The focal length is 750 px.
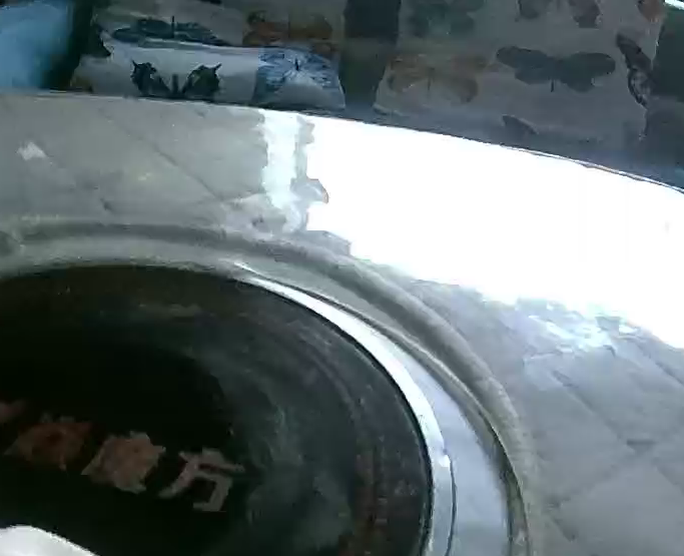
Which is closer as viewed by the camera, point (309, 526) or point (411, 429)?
point (309, 526)

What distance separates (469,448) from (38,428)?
0.14m

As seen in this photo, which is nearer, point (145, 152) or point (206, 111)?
point (145, 152)

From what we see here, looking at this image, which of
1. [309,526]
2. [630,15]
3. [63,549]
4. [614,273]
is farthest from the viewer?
[630,15]

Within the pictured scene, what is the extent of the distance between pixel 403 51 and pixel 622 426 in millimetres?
1556

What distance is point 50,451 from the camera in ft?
0.71

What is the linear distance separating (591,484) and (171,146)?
31.7 centimetres

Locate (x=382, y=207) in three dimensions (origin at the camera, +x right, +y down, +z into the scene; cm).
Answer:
(2.2, -3.7, 38.9)

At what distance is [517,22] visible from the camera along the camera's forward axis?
1602 mm

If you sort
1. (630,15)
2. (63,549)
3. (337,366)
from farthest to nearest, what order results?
(630,15) → (337,366) → (63,549)

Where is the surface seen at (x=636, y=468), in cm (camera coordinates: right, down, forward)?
(10.4, 5.9, 23.6)

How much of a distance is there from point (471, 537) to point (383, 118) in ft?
4.96

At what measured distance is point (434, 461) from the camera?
23.1 centimetres

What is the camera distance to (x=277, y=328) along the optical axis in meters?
0.29

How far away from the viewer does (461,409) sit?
25.5 cm

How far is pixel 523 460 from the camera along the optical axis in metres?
0.23

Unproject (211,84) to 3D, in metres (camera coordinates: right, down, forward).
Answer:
(-0.264, -0.425, 1.567)

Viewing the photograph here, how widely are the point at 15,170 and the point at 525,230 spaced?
28.7cm

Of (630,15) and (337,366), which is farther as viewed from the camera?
(630,15)

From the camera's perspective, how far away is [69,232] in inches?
13.33

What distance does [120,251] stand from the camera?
32.7cm

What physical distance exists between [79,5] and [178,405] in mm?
1756

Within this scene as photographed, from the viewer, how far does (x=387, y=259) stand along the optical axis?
1.117 feet
